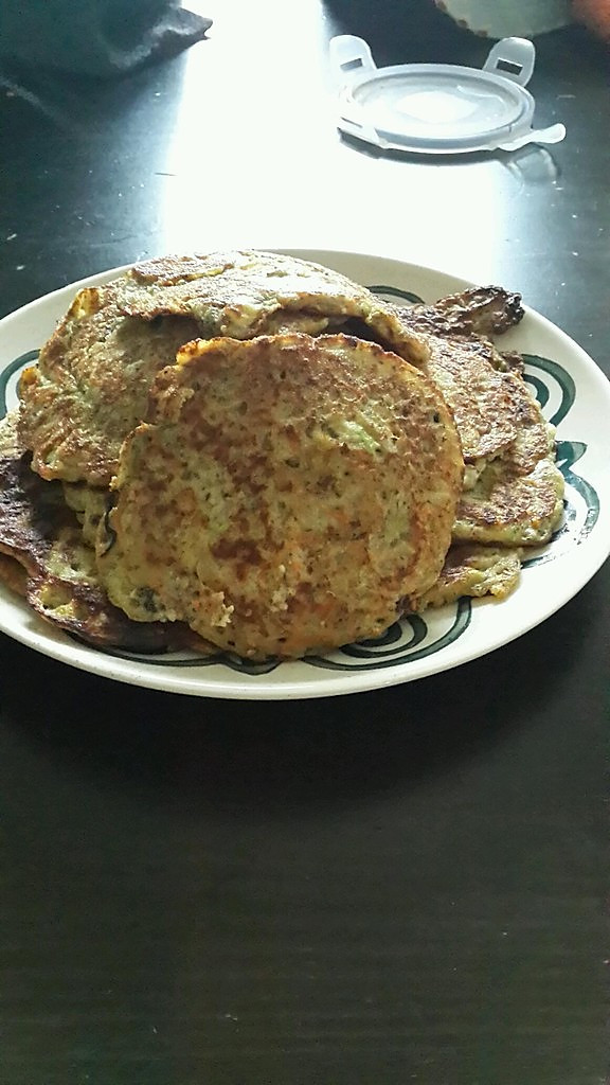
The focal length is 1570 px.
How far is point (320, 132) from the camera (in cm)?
89.7
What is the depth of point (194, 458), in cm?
51.9
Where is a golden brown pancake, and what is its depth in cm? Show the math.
Position in the image: (154, 333)
Opposite edges: (23, 408), (339, 274)
Size in the image = √((339 - 23)² + (408 - 274)²) = 343 px
Actual size ≈ 11.9 cm
Distance from the camera = focal length · actual size / size in the image = 1570 · 11.9 / 343 = 54.5 cm
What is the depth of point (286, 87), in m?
0.950
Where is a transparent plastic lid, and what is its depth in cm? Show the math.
Position in the image: (438, 100)
Opposite edges: (341, 93), (564, 128)
Size in the image = √((564 - 341)² + (128 - 93)²) = 226 px
Actual size ≈ 13.0 cm
Distance from the camera = focal length · actual size / size in the image = 1570 · 13.0 / 226 = 90.3 cm
